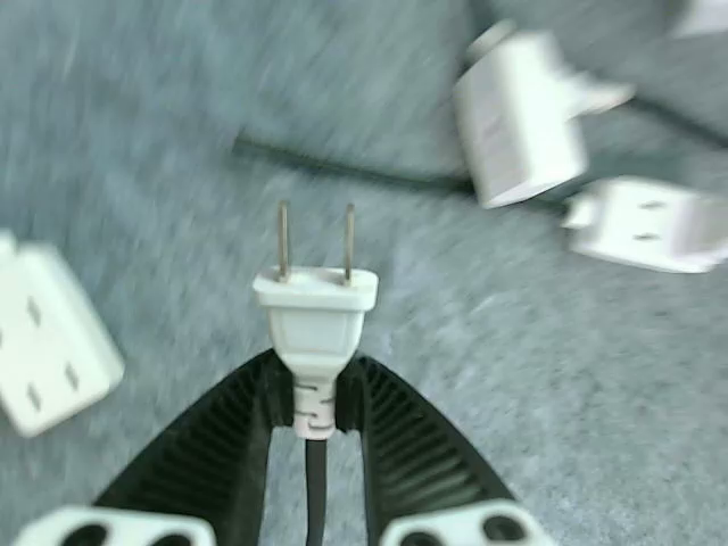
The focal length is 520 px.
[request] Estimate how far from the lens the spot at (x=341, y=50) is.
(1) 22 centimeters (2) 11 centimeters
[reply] (1)
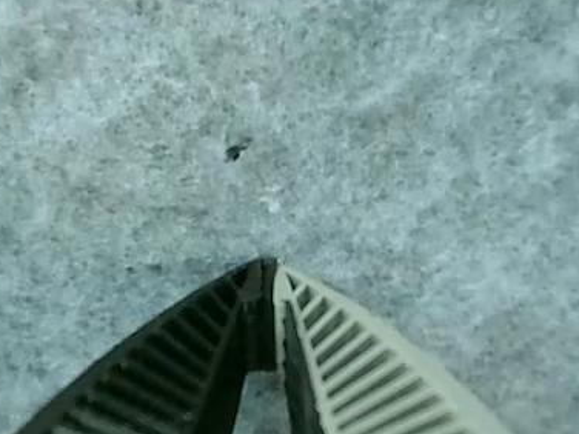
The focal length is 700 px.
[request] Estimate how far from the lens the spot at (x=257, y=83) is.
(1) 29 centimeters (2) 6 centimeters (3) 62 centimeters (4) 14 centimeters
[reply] (4)
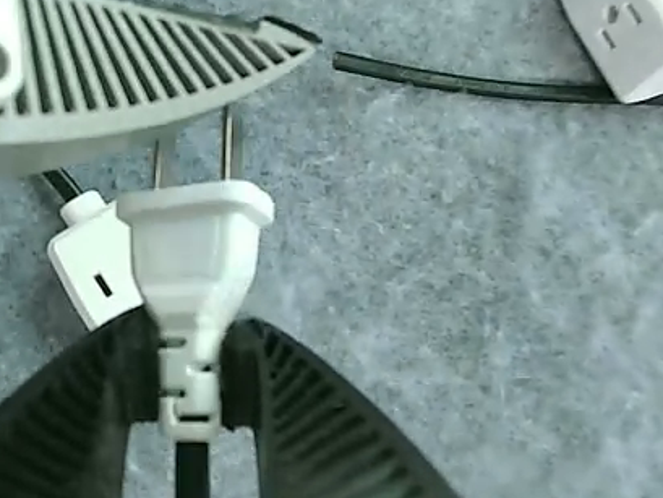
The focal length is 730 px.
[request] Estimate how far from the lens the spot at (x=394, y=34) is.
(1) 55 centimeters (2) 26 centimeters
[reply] (2)
